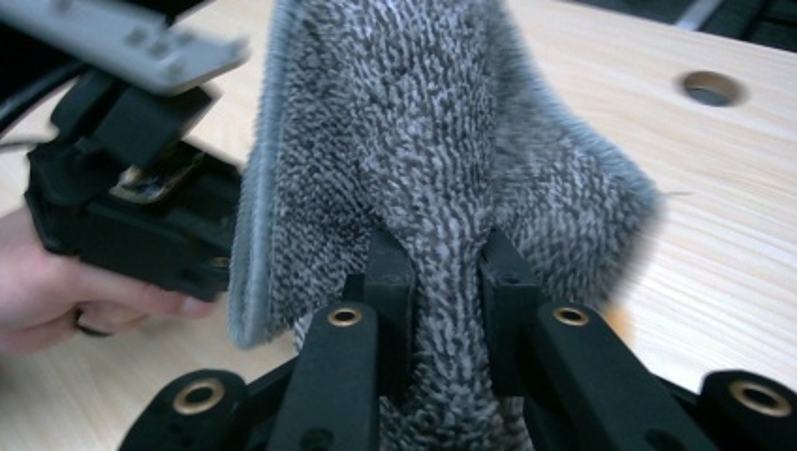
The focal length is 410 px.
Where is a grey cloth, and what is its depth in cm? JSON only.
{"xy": [421, 141], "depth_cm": 8.5}
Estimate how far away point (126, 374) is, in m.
0.245
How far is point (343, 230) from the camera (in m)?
0.097
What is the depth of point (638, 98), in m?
0.347
